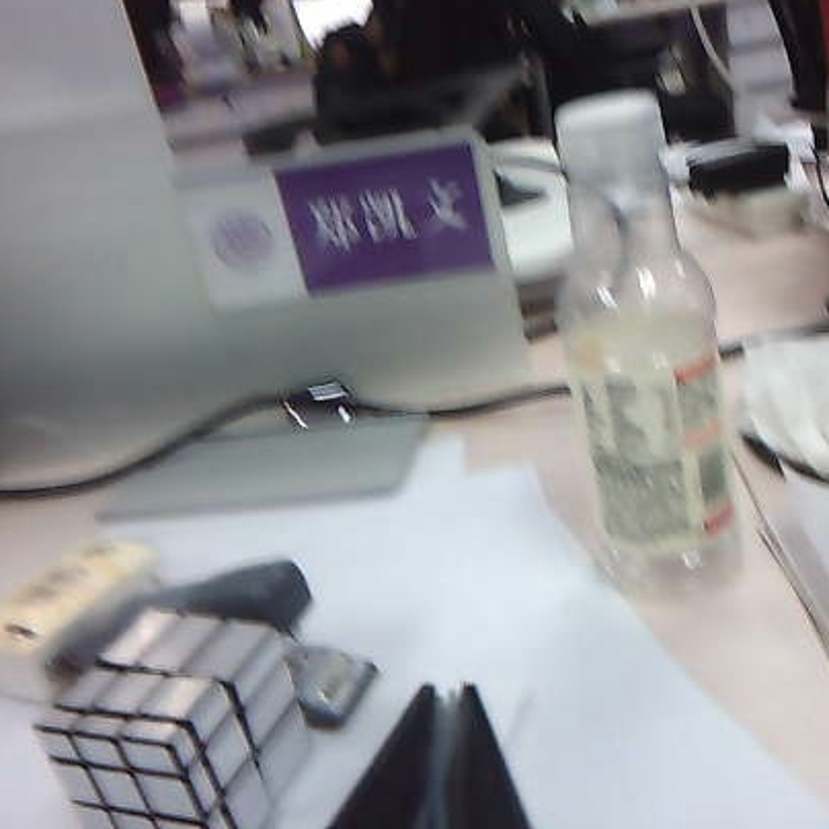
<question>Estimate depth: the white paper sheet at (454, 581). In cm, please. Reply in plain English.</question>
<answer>Relative to the camera, the white paper sheet at (454, 581) sits at a depth of 43.5 centimetres.</answer>
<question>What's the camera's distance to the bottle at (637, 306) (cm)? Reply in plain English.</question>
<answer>Looking through the camera, the bottle at (637, 306) is about 35.8 centimetres away.</answer>
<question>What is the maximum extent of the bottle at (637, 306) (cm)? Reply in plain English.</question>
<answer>Along its longest axis, the bottle at (637, 306) measures 20.2 centimetres.</answer>
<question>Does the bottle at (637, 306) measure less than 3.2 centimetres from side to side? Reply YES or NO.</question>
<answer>NO</answer>
